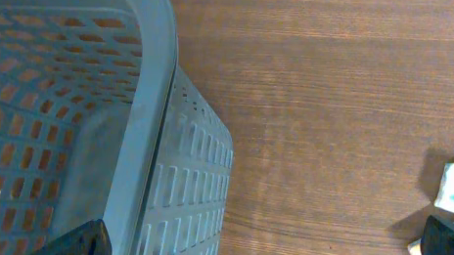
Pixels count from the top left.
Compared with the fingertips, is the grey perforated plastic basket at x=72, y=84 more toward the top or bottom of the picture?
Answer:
The grey perforated plastic basket at x=72, y=84 is nearer the top of the picture than the fingertips.
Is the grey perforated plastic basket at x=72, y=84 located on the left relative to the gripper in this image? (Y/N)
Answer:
Y.
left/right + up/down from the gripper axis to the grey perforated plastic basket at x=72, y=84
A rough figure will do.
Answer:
It's 9 in left and 2 in down.
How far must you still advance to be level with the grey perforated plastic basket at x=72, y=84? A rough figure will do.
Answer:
11 in along the approach axis.
